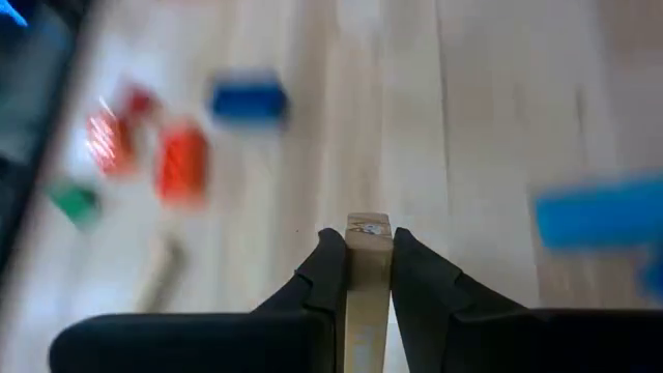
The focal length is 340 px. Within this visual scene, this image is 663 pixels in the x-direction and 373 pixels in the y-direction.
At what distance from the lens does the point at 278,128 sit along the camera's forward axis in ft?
0.90

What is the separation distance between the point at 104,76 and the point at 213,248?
0.965ft

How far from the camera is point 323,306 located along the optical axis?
61mm

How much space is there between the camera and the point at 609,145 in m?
0.18

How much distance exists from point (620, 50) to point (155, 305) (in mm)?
363

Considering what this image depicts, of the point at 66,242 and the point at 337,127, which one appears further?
the point at 66,242

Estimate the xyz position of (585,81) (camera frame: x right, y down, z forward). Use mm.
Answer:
(149, -64, 197)

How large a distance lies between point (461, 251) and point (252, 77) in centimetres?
23.0

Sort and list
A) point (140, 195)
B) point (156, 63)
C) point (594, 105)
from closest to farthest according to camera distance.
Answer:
point (594, 105) → point (140, 195) → point (156, 63)

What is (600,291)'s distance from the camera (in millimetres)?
166

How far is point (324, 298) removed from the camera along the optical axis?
2.50 inches

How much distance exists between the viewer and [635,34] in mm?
195

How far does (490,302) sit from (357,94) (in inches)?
8.46

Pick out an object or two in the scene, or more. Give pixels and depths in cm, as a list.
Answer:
- tan bar (365, 271): 9.7 cm

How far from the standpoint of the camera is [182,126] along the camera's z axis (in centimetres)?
28.7

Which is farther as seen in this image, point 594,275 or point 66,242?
point 66,242

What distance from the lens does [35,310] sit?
1.049ft

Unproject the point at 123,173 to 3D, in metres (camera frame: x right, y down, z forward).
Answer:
(-0.210, -0.016, 0.332)
